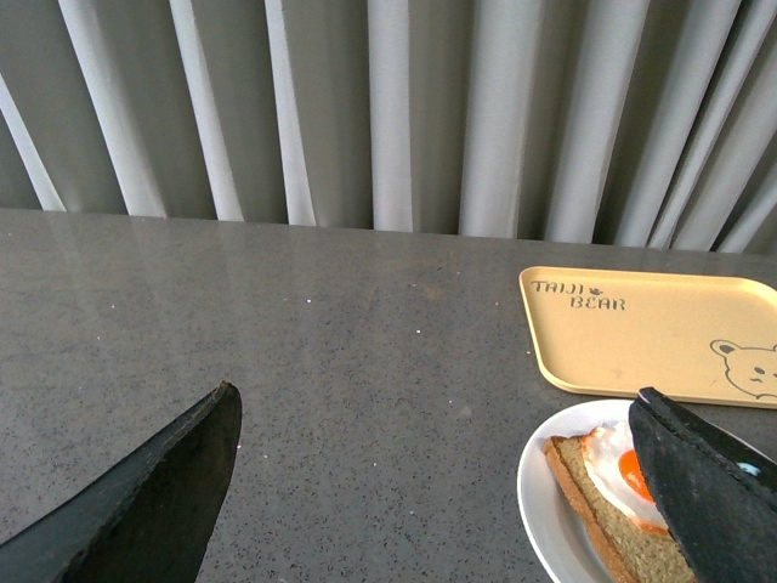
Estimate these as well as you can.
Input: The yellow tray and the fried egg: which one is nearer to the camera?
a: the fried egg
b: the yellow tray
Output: a
